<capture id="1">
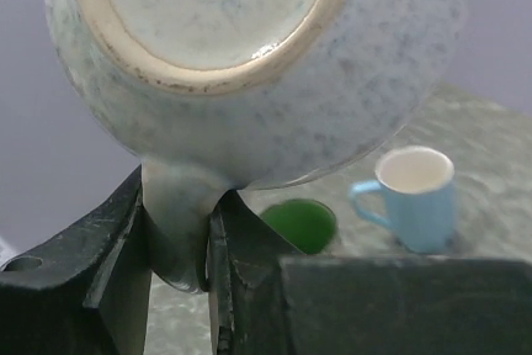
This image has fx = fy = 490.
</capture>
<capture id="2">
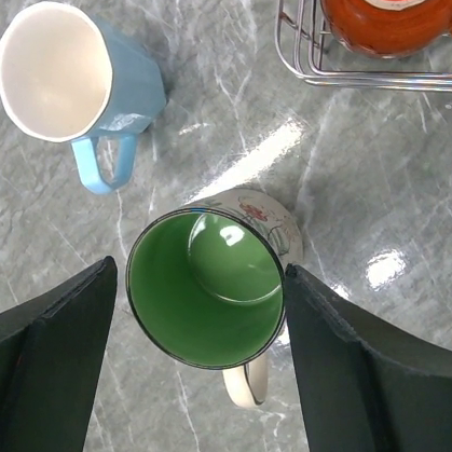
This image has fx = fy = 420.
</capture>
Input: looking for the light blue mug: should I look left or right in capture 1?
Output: Right.
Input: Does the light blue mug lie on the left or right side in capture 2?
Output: Left.
